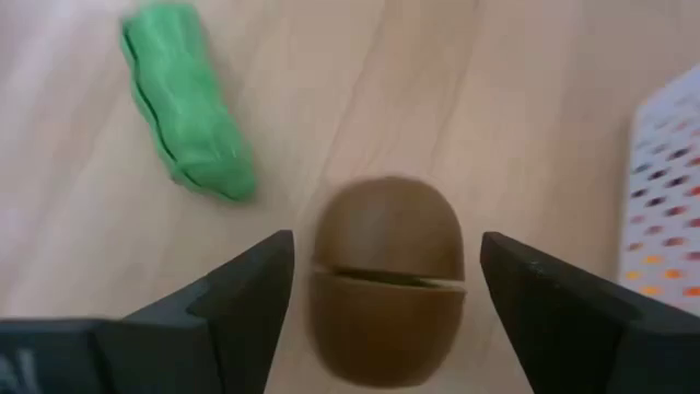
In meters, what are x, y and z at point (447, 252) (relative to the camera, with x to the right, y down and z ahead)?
(0.033, 0.019, 0.119)

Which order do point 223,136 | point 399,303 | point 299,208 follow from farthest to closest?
point 299,208, point 223,136, point 399,303

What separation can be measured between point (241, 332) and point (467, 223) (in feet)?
0.351

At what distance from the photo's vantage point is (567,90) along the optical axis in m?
0.168

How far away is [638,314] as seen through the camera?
5.9cm

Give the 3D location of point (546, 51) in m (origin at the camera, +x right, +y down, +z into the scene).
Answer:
(0.096, -0.069, 0.171)

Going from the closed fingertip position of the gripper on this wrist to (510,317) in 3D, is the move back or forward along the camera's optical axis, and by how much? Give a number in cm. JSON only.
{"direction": "back", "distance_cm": 2.0}

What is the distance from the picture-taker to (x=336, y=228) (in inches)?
4.81

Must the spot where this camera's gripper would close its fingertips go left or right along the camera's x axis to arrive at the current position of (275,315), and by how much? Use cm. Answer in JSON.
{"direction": "left", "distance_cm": 3.0}

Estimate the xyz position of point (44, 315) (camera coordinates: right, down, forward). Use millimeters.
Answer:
(-112, 45, 130)

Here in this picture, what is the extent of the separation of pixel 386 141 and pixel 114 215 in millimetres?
116

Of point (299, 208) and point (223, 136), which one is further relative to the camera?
point (299, 208)

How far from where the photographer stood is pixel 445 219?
4.90 inches

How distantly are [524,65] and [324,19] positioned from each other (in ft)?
0.320

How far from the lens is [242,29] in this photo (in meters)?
0.163

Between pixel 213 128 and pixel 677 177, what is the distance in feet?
0.570

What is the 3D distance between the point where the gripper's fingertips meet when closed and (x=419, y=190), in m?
0.030

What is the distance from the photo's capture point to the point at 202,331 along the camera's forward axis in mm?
59

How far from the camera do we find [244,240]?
143mm

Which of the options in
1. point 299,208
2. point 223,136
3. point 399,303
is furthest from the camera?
point 299,208

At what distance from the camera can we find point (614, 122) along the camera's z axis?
0.543 ft

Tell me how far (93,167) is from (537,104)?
197 millimetres

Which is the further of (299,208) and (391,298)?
(299,208)

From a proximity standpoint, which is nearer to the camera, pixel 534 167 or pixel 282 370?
pixel 282 370

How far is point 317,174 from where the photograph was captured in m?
0.151

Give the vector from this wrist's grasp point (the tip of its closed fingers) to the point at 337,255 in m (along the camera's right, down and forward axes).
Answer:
(-0.014, 0.001, 0.008)

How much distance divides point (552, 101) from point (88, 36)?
0.701 feet
